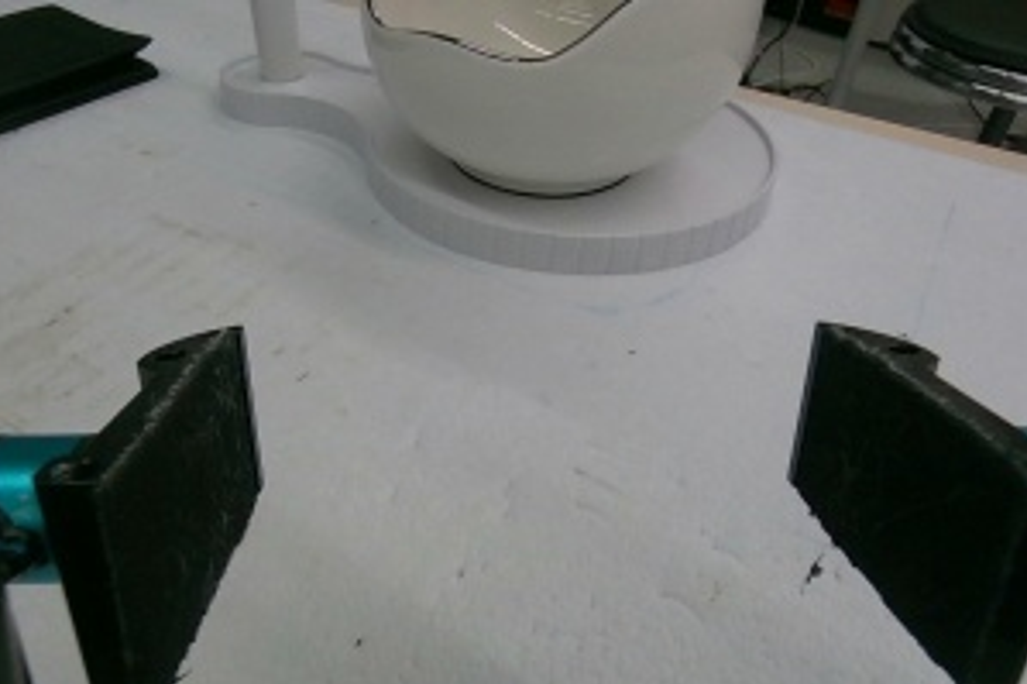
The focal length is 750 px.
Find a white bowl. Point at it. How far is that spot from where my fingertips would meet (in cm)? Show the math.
Where the fingertips would meet: at (524, 469), depth ≈ 11.2 cm
White bowl: at (554, 91), depth ≈ 21.7 cm
Ahead = object depth - fingertip depth = 21.7 - 11.2 = 10.5 cm
Right of the fingertips ≈ 1.7 cm
Down from the fingertips ≈ -10.2 cm
Total distance = √(ahead² + right² + down²) = √(10.5² + 1.7² + (-10.2)²) = 14.7 cm
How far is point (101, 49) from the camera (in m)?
0.368
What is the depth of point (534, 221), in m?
0.256
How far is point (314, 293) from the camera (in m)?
0.246
